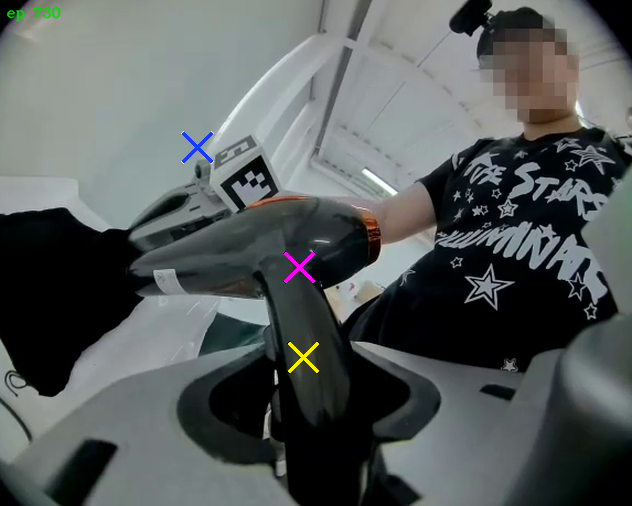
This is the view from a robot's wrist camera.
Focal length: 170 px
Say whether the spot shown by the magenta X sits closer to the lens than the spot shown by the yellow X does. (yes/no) no
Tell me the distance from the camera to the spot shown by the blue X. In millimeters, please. 732
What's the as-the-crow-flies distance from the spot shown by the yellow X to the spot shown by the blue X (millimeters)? 1138
